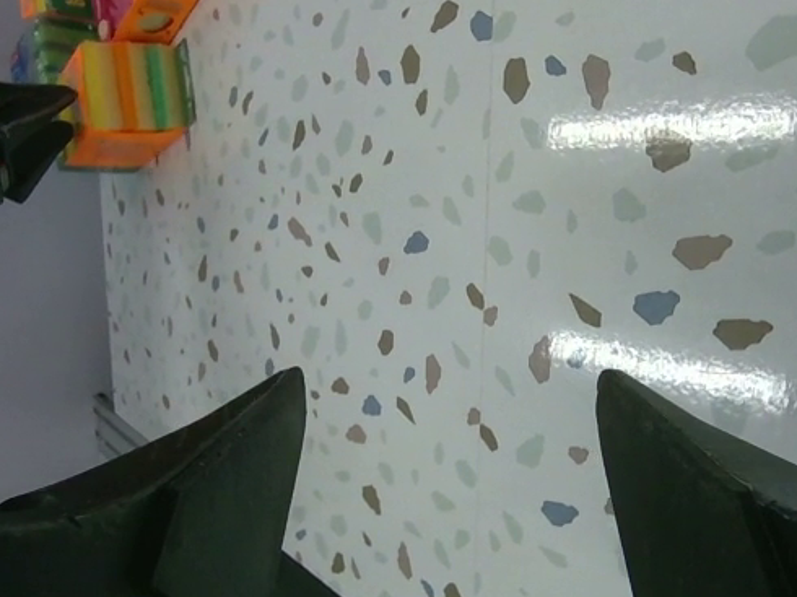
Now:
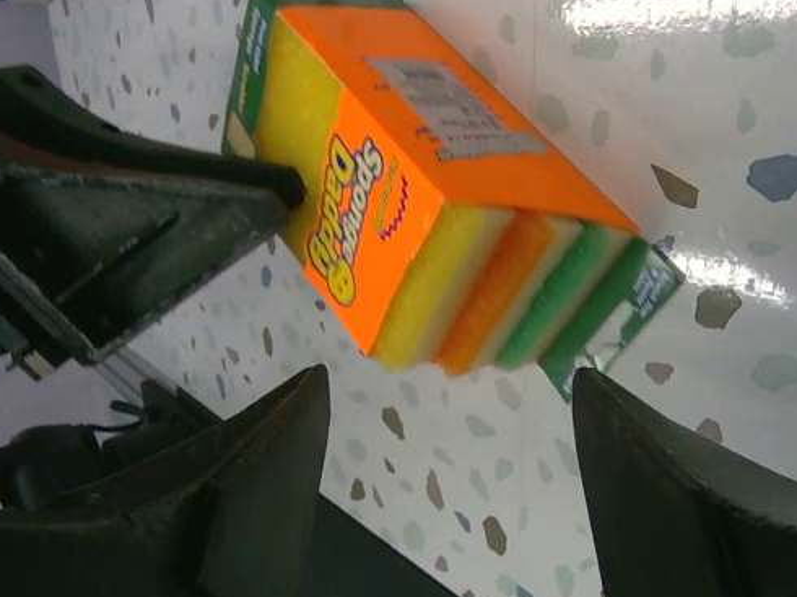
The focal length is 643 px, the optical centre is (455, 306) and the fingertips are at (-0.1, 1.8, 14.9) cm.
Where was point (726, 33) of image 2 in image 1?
[615, 205]
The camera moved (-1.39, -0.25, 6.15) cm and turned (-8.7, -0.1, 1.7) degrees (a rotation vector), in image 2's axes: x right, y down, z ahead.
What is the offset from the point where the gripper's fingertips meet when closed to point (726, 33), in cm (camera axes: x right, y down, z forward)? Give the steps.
Same point in image 1: (615, 205)
Lens distortion: small
Corrected for the turn = (615, 205) rotated by (8.7, 0.1, -1.7) degrees = (617, 97)
Shift in x = 617 - 726 = -109 px
Pixels from centre = 617 - 455 = 162 px
Depth = (focal length · move right - pixels from centre · move ahead) / shift = (643 · (-1.39) - 162 · 6.15) / (-109) = (-893.77 - 996.3) / (-109) = -1890.07 / (-109) = 17.3 cm
Right of the camera = (x - centre x) · depth / focal length = (726 - 455) · 17.3 / 643 = 7.3 cm
Down from the camera = (y - centre y) · depth / focal length = (33 - 306) · 17.3 / 643 = -7.3 cm
Offset = (right, down, depth) - fingertips = (7.3, -7.3, 17.3) - (-0.1, 1.8, 14.9) = (7.4, -9.1, 2.4) cm
Would closing now pinch that exact spot? no
